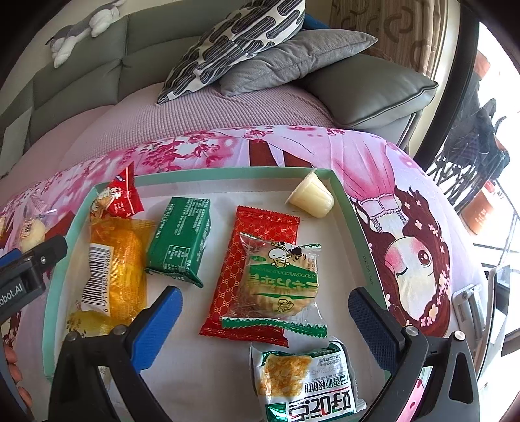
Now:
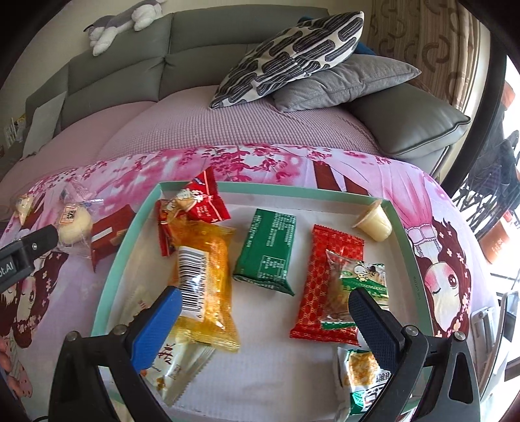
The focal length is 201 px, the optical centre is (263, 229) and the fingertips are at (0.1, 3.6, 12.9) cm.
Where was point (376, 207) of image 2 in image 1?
[309, 178]
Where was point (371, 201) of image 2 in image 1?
[307, 172]
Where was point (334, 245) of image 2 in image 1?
[257, 227]
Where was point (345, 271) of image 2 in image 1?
[256, 256]
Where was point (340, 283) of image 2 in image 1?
[247, 271]
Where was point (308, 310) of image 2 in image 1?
[220, 303]
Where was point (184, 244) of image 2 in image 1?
[93, 241]
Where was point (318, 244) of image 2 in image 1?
[238, 228]
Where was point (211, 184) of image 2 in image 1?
[130, 179]
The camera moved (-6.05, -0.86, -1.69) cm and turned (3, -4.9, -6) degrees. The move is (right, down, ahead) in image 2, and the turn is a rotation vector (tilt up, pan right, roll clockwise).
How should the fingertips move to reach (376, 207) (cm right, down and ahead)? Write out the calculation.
Same point in image 1: (309, 178)
Lens distortion: too large to triangulate
Estimated depth ≈ 18.3 cm
Right of the camera ≈ 11.7 cm
Down from the camera ≈ -2.2 cm
From the fingertips = (right, down, depth) - fingertips = (11.7, -2.2, 18.3) - (0.1, 3.6, 12.9) = (11.6, -5.8, 5.4) cm
Between the fingers? no
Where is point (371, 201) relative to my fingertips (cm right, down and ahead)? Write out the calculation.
Same point in image 1: (307, 172)
Lens distortion: too large to triangulate
Estimated depth ≈ 21.5 cm
Right of the camera ≈ 13.1 cm
Down from the camera ≈ -3.4 cm
From the fingertips = (right, down, depth) - fingertips = (13.1, -3.4, 21.5) - (0.1, 3.6, 12.9) = (13.0, -7.0, 8.6) cm
Between the fingers? no
